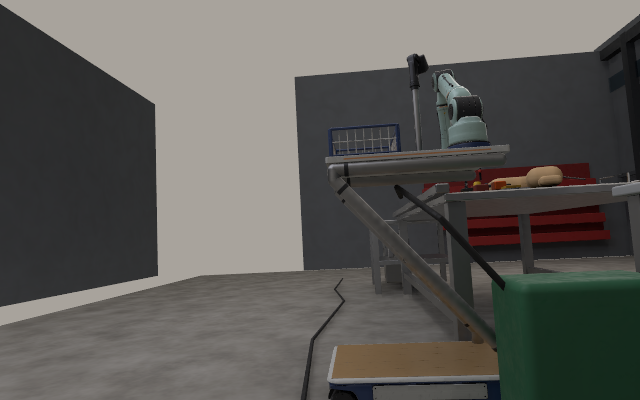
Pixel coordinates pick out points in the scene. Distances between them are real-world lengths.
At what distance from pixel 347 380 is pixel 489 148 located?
3.302ft

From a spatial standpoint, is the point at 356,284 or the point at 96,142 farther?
the point at 96,142

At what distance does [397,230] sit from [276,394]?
7.18 metres

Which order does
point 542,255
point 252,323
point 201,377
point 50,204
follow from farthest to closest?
point 542,255 > point 50,204 > point 252,323 > point 201,377

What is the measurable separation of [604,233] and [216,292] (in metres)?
7.30

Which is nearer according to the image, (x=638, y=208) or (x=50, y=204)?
(x=638, y=208)

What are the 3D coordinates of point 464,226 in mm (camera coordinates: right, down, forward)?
(719, 132, 2103)

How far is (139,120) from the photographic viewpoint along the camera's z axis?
9.19 m

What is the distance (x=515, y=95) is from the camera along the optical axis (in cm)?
878.5

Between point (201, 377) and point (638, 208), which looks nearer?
point (638, 208)

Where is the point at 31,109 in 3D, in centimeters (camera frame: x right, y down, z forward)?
(-416.3, -130.6, 609.6)

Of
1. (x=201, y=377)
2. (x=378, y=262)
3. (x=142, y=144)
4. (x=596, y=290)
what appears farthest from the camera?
(x=142, y=144)

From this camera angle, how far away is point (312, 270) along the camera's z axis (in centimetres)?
877.3

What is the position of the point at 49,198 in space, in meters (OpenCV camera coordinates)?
(-4.064, -0.023, 6.348)

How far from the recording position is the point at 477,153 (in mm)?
1591

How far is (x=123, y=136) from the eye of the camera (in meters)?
8.50

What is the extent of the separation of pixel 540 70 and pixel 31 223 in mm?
9595

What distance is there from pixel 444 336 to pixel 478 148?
152.2 centimetres

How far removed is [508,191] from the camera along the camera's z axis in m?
2.08

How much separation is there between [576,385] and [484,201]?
3.896 feet

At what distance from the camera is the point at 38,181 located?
20.169 ft

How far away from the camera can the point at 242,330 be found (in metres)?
3.17

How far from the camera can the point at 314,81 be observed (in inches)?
362.16
